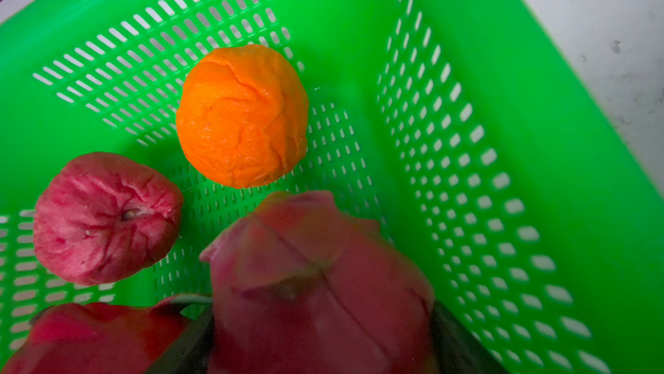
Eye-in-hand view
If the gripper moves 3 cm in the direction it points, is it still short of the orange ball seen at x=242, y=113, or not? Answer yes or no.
yes

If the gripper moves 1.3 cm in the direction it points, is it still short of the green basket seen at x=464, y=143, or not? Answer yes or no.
yes

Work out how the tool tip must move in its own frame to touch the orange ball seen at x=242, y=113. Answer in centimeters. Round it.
left: 4 cm, up: 6 cm and forward: 5 cm

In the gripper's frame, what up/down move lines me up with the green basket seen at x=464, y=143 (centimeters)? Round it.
up: 6 cm

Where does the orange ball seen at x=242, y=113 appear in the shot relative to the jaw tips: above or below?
above

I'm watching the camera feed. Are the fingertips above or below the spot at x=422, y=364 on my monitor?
above

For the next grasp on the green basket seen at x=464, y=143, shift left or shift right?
right

